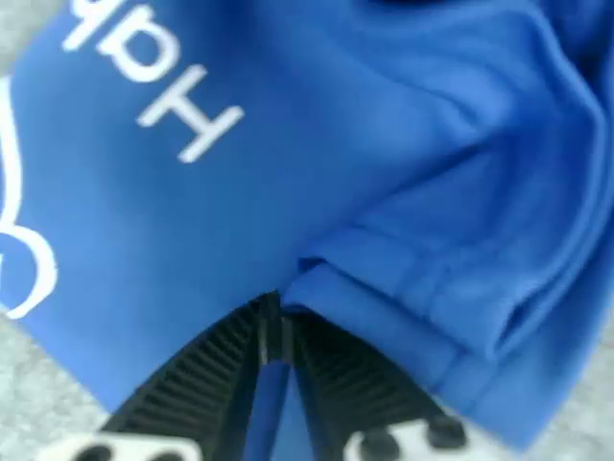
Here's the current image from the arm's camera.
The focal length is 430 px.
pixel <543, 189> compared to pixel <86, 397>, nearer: Pixel <543, 189>
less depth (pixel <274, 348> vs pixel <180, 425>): Pixel <180, 425>
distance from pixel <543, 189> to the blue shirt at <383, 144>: 0.042 meters
